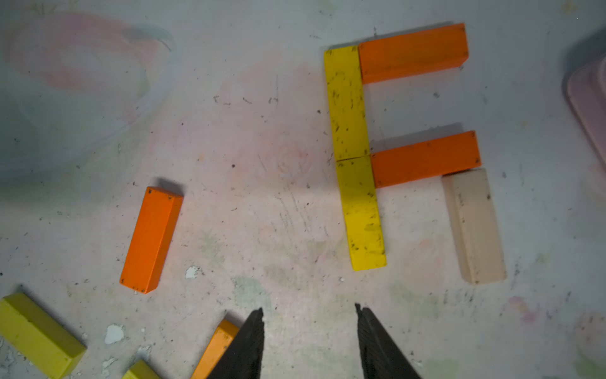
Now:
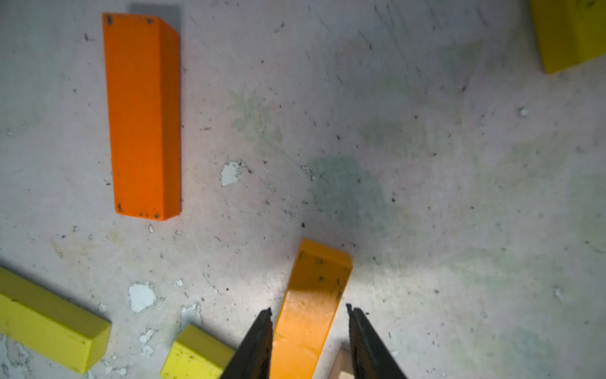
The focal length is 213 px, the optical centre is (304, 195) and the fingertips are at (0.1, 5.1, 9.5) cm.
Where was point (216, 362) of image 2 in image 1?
out of view
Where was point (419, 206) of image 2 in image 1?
[289, 314]
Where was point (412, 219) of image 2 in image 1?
[284, 321]
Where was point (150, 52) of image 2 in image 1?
[165, 212]
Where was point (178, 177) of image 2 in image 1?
[161, 268]
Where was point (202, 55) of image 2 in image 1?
[192, 210]
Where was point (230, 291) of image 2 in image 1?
[173, 342]
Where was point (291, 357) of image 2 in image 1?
out of view
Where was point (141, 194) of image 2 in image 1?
[138, 278]
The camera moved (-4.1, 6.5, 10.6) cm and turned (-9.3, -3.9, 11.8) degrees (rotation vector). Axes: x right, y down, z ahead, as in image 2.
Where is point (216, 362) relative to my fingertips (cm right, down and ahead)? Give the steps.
Same point in image 1: out of view, so can't triangulate
Depth by eye ≈ 12.3 cm
Right of the camera ≈ -5.2 cm
Down from the camera ≈ 9.0 cm
Offset = (right, down, depth) - fingertips = (-5.2, 9.0, 12.3) - (0.1, 5.1, 9.5) = (-5.3, 3.9, 2.8) cm
Would the fingertips close on that exact spot? no
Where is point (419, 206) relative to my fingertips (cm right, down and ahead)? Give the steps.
Same point in image 1: (289, 314)
Lens distortion: small
With the camera's turn undone = (289, 314) rotated by (9.3, 3.9, -11.8) degrees = (324, 271)
Shift in x = 324 - 419 = -95 px
Pixels from centre = 324 - 304 = 20 px
Depth = (focal length × move right - pixels from centre × move ahead) / shift = (213 × (-4.1) - 20 × 10.6) / (-95) = (-873.3 - 212) / (-95) = -1085.3 / (-95) = 11.4 cm
Right of the camera = (x - centre x) × depth / focal length = (419 - 304) × 11.4 / 213 = 6.2 cm
Down from the camera = (y - centre y) × depth / focal length = (206 - 195) × 11.4 / 213 = 0.6 cm
Offset = (right, down, depth) - fingertips = (6.2, 0.6, 11.4) - (0.1, 5.1, 9.5) = (6.1, -4.5, 1.9) cm
Would the fingertips close on that exact spot? no
